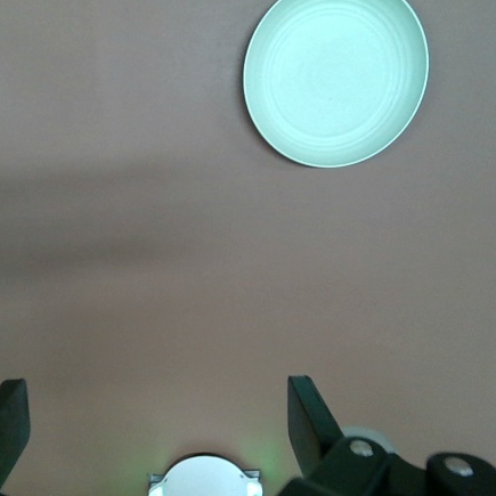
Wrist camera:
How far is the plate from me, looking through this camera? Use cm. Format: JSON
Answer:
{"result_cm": 54.7}
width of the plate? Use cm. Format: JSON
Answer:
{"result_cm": 22.4}
